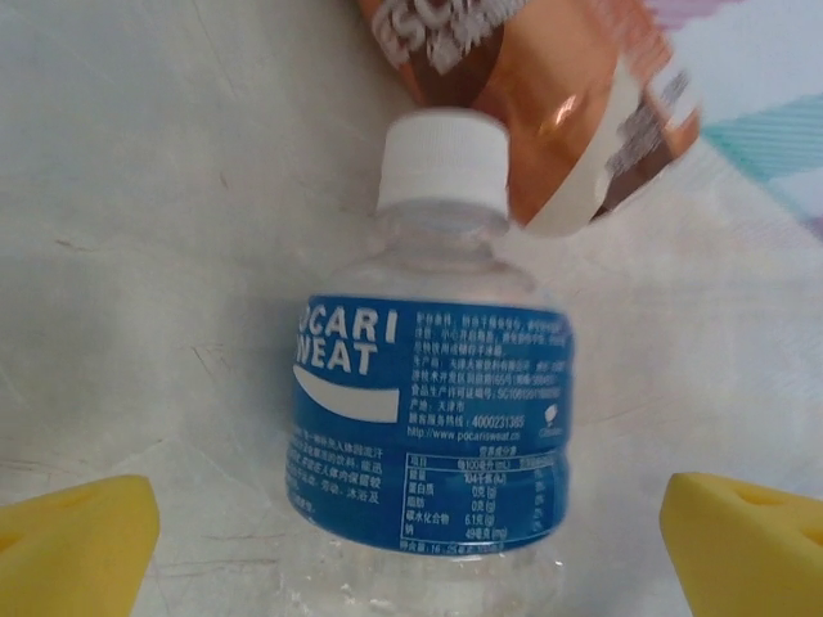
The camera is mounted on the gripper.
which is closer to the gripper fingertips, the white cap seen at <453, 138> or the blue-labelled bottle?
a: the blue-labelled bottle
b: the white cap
a
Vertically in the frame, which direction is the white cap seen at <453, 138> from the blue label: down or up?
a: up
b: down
a
